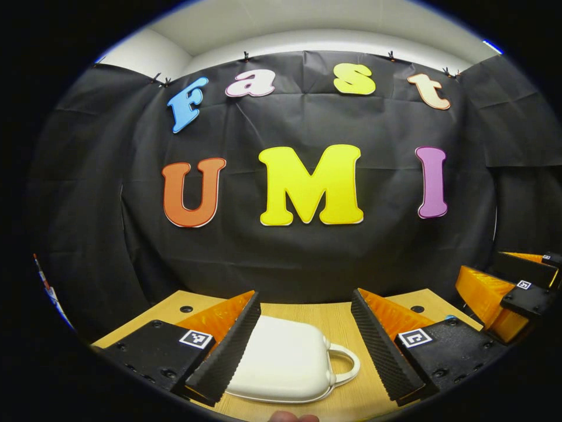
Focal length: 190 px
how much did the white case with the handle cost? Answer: can't tell from the photo
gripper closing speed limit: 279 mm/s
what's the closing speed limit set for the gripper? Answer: the gripper's closing speed limit is 279 mm/s.
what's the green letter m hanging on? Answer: the m is yellow, and it's on a black curtain
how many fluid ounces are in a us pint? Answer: there are 16 fluid ounces in a us pint.
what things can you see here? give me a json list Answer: ["colourful letters", "black curtain", "white case with a handle", "wooden table", "black and orange gripper jaws", "square black and white markers", "fingertip"]
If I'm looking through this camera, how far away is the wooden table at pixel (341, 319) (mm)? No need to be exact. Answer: 424mm
